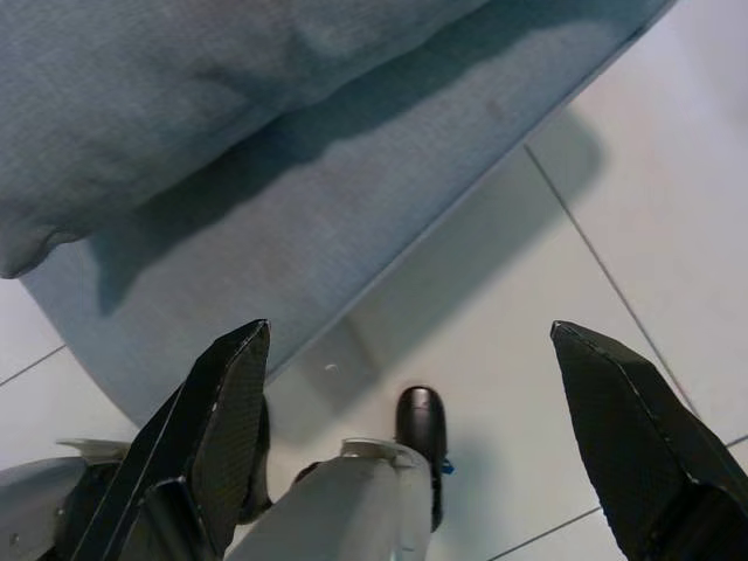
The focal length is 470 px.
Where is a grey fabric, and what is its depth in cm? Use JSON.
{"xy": [316, 205], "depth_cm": 26.5}
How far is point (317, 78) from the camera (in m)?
0.236
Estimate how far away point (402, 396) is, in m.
0.645
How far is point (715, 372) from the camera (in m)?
0.583
